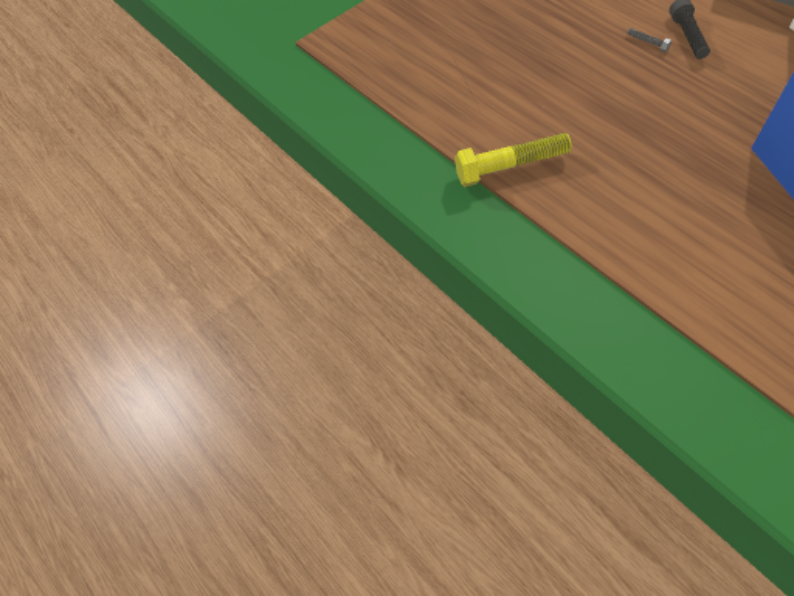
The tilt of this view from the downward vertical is 31 degrees.
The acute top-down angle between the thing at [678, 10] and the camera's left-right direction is 85 degrees.
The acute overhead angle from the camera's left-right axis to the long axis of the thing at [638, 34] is 39 degrees.
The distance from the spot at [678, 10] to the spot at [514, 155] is 11 cm.
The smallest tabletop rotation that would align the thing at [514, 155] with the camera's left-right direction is 15 degrees.
